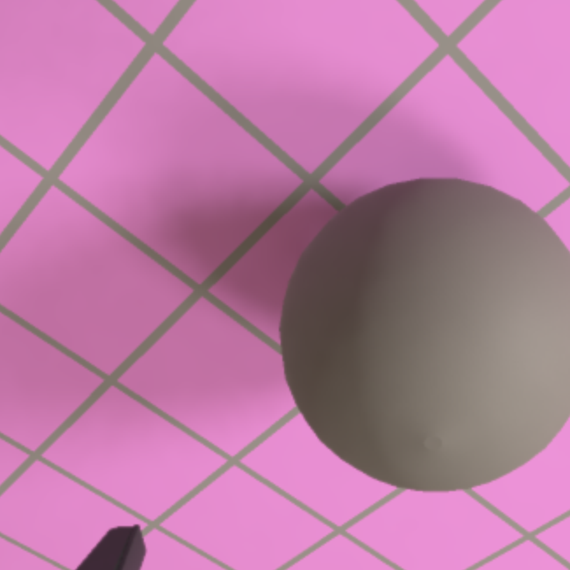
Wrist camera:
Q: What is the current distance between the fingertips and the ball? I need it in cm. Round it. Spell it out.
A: four centimetres
